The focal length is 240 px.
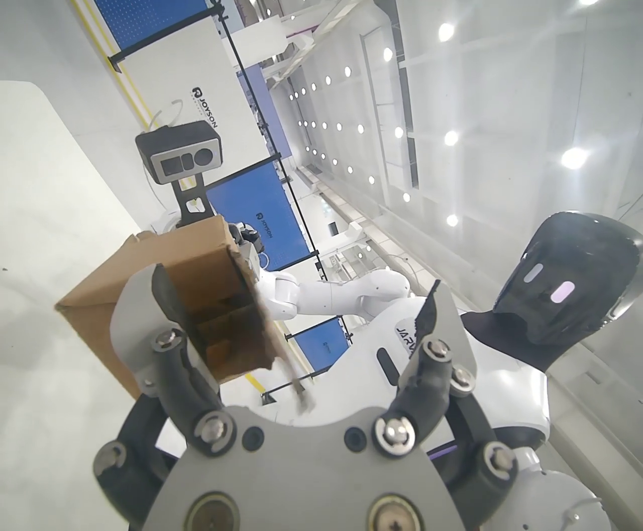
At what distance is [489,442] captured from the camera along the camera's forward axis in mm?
63

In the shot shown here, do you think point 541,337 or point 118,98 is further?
point 118,98

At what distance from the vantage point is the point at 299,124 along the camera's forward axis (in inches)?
284.26

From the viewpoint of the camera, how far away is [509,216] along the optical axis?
148.60 inches

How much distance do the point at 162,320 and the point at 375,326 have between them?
1.439 ft

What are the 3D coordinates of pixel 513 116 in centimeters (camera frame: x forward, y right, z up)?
(310.8, 286.3, 212.6)

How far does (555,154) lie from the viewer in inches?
112.89

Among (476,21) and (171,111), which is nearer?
(171,111)

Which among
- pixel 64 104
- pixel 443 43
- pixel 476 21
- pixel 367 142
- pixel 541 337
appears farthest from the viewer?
pixel 367 142

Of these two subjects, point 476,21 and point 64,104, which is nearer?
point 64,104

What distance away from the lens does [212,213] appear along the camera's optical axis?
11.57 inches

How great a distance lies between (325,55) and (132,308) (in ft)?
26.116

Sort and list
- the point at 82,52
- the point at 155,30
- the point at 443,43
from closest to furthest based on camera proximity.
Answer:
1. the point at 82,52
2. the point at 155,30
3. the point at 443,43

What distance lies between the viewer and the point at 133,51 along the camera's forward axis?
2.003 m

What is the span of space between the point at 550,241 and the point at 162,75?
10.204ft

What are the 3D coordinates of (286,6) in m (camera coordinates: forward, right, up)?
(4.764, -0.440, 5.624)

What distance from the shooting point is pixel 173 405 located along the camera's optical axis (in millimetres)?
64

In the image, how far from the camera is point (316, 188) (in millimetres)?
7332

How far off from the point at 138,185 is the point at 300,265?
1961 mm

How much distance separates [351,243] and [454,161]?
3318 millimetres

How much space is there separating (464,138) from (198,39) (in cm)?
406.3

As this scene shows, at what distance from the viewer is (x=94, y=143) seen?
4.944 ft

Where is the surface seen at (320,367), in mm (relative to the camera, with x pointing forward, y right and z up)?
(3895, 213, -1588)
